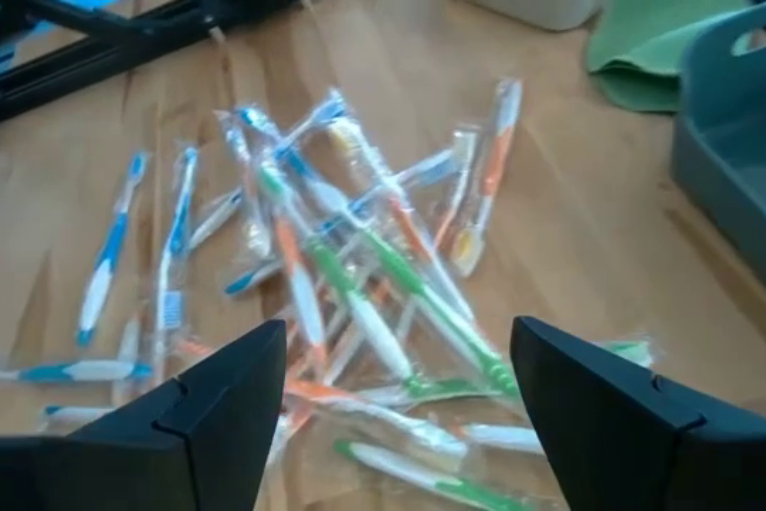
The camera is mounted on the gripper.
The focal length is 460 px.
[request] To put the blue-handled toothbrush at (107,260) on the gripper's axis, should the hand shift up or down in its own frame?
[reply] down
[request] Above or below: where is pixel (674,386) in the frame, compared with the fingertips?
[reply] below
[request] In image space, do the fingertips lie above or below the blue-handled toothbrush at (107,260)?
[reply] below
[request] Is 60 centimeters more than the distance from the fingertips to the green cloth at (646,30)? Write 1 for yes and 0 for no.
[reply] 1
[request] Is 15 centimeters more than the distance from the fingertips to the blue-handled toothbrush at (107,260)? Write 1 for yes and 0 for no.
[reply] 0
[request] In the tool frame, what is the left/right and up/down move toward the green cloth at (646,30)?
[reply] right 19.9 centimeters, then up 9.4 centimeters
